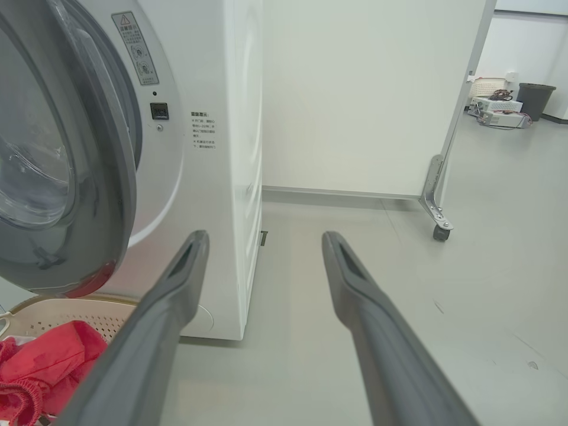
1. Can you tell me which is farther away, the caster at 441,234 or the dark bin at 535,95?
The dark bin.
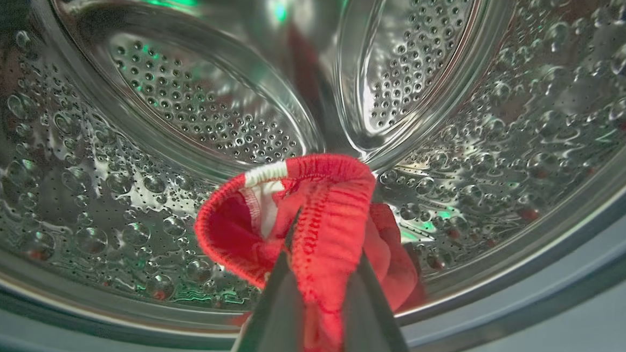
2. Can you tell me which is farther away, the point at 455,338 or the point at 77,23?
The point at 77,23.
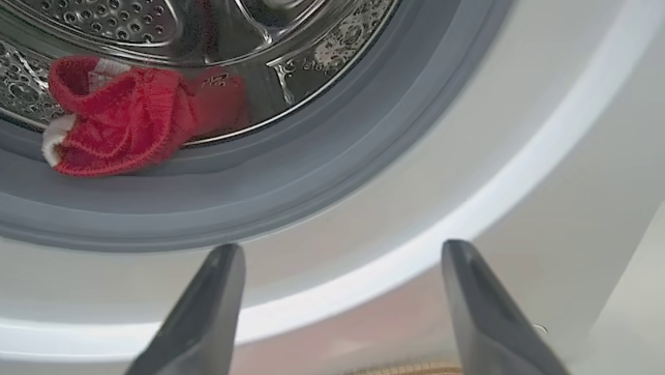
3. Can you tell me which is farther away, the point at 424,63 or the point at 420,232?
The point at 420,232.
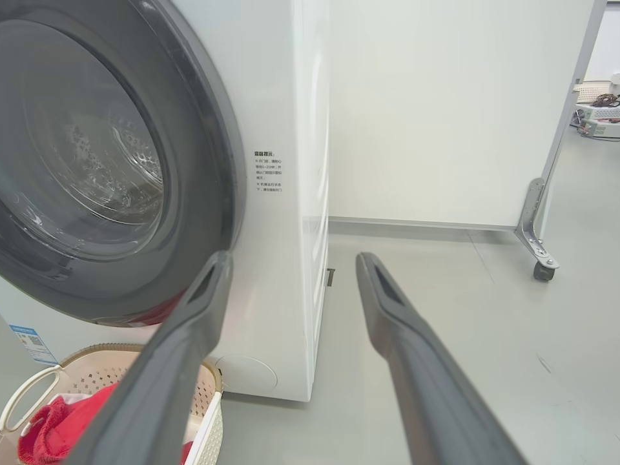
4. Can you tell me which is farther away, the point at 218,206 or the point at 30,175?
The point at 30,175.
